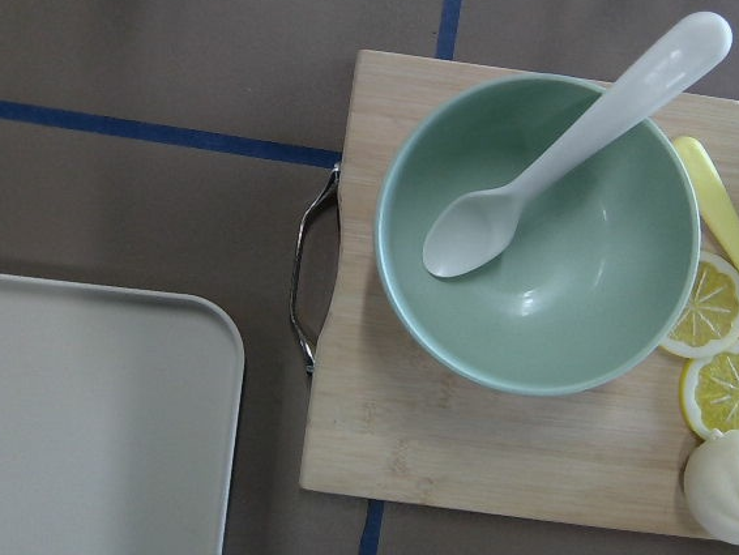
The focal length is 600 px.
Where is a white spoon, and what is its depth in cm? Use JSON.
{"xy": [572, 150], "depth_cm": 25.8}
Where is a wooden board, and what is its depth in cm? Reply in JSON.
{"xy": [389, 439], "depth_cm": 32.1}
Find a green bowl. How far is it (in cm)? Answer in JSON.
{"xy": [572, 295], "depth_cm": 29.4}
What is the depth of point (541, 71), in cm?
34.2
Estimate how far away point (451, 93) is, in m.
0.326
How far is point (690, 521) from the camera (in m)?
0.327
